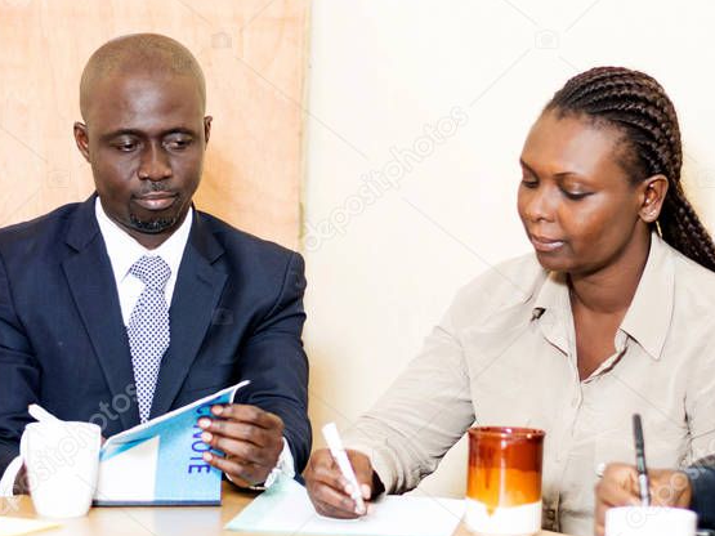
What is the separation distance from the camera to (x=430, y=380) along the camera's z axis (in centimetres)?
254

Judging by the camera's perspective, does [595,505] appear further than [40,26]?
No

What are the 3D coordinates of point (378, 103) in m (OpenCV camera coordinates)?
(0.05, -0.41, 3.51)

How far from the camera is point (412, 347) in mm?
3489

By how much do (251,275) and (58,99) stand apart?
0.91 metres

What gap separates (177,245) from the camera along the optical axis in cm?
268

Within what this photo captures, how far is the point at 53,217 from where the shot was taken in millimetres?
2691

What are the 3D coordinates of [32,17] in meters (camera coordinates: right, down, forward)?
(-0.77, -0.59, 3.29)

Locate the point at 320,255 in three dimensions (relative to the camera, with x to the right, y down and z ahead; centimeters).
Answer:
(-10, -3, 363)

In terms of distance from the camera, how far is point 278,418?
2303 millimetres

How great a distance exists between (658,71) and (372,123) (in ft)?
2.83

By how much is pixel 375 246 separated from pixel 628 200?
1.23m

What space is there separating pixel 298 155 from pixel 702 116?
109 cm

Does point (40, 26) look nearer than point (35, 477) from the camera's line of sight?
No

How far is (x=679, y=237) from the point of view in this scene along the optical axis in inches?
97.7

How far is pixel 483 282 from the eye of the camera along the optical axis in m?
2.58

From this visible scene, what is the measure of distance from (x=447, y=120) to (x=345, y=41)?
0.39 metres

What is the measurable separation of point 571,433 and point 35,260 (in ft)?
3.35

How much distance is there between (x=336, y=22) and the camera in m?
3.58

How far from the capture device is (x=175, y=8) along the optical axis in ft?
11.0

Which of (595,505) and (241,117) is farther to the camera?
(241,117)

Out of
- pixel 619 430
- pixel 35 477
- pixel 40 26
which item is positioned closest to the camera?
pixel 35 477

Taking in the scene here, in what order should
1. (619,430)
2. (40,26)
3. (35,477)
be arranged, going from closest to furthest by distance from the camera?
(35,477) → (619,430) → (40,26)
